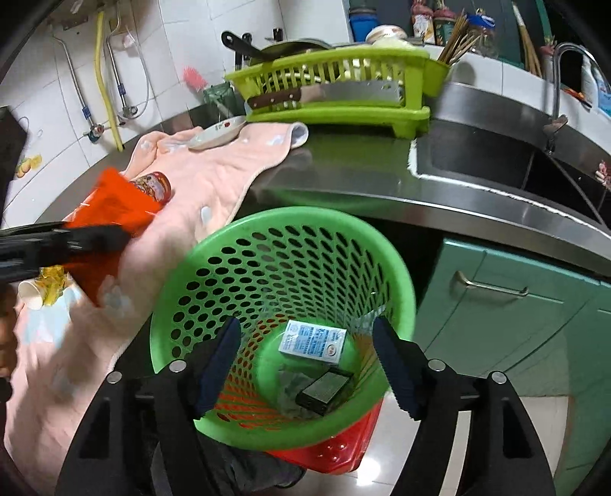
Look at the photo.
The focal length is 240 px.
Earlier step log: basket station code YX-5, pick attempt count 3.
[request] Tell me how far it is between the spot at (x=173, y=376) and the white-blue carton at (x=313, y=340).
[reply] approximately 13.4 inches
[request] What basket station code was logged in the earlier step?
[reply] YX-5
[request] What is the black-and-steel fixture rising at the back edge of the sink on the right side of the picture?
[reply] A faucet
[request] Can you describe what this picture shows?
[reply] A kitchen with a steel counter and sink, a green dish rack, a pink cloth, and a green perforated basket holding a few small items, with black gripper jaws in the foreground and another gripper holding an orange packet at the left.
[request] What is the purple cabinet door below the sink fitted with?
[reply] The cabinet door below the sink is green rather than purple, and it is fitted with a metal handle.
